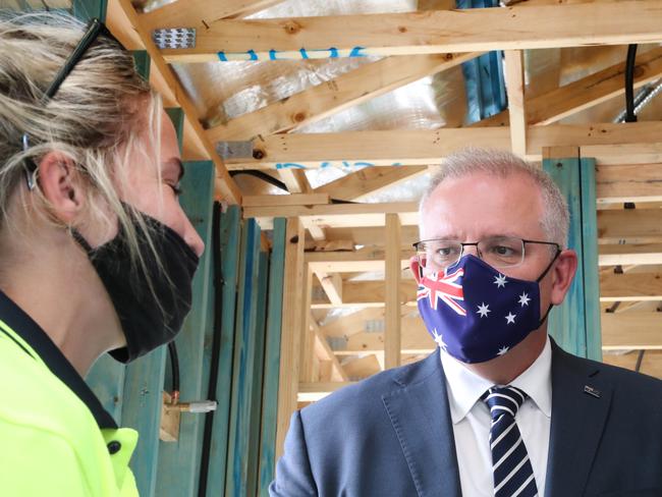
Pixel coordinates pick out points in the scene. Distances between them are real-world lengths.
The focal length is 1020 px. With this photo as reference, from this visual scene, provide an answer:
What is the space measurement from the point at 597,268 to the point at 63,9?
2328mm

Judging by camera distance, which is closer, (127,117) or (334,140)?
(127,117)

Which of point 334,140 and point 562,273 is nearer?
point 562,273

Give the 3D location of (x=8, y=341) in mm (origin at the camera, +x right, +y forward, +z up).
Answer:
(-290, 919, -84)

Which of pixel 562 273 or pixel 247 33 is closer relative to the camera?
pixel 562 273

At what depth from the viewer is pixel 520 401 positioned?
79.8 inches

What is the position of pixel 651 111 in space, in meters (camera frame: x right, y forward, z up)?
(1.65, 5.26, 0.70)

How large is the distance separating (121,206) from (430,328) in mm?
999

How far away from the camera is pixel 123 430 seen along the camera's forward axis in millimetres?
1114

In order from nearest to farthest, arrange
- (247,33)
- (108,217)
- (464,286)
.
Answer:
(108,217) < (464,286) < (247,33)

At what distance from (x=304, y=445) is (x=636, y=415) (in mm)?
668

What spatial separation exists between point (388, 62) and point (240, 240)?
1.21 meters

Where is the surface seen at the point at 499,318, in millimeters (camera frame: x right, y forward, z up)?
(346, 2102, -143)

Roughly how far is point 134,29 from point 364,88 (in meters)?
1.10

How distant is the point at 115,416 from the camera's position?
10.3ft

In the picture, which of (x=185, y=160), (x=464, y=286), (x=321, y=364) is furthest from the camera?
(x=321, y=364)

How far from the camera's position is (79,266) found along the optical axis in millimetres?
1280

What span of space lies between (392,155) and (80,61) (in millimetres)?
3200

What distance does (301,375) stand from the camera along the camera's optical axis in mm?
5398

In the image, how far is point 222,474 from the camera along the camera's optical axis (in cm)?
455

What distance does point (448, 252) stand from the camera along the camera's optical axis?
216 cm

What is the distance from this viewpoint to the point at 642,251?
5.29m

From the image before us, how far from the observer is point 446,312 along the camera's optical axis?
2137mm
